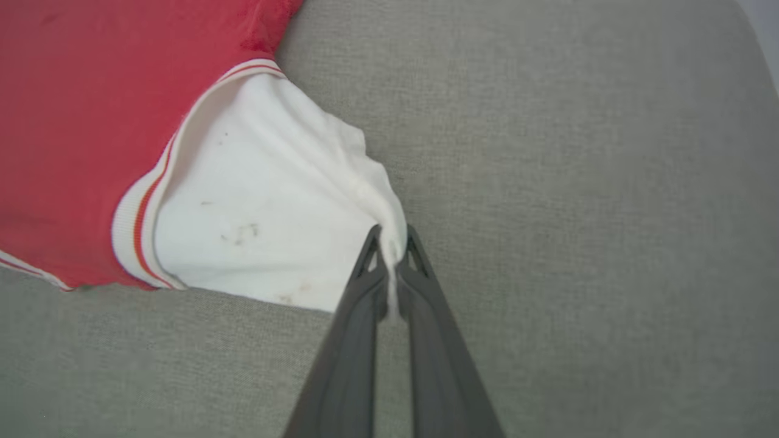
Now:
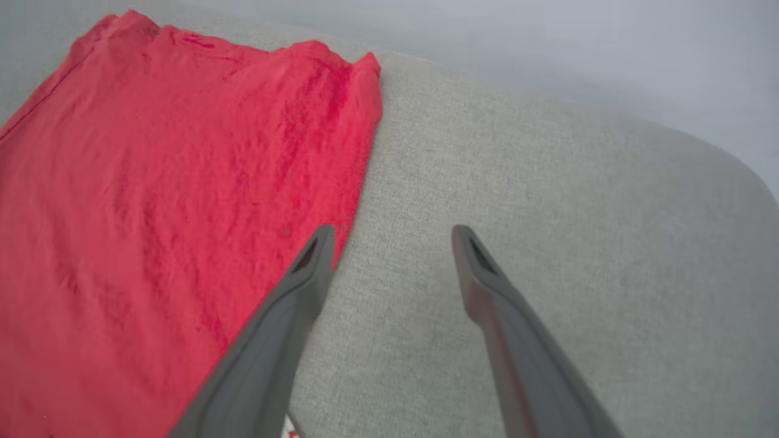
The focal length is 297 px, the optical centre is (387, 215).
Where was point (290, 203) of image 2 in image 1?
[198, 16]
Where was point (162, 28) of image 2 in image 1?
out of view
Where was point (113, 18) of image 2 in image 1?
out of view
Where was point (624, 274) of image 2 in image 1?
[540, 29]
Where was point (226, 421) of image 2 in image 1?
on the gripper
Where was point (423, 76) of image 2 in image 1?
out of view
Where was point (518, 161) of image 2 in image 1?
out of view
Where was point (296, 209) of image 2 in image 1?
[204, 20]
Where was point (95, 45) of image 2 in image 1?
out of view
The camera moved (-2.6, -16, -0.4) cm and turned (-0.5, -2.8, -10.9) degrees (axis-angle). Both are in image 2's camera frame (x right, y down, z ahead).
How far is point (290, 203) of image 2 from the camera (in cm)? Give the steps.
Same point in image 1: (198, 16)
Lens distortion: small
With the camera's turn undone = (198, 16) rotated by (0.5, 2.8, 10.9) degrees = (257, -13)
Parallax in y = -13 - 203 = -216 px
Pixels from centre = -13 - 215 = -228 px
Depth = (focal length · move down - pixels from centre · move ahead) / parallax = (297 · (-16) - (-228) · (-0.4)) / (-216) = (-4752 - 91.2) / (-216) = -4843.2 / (-216) = 22.4 cm
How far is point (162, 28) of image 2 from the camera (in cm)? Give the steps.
Same point in image 1: out of view, so can't triangulate
Depth by eye ≈ 27.8 cm
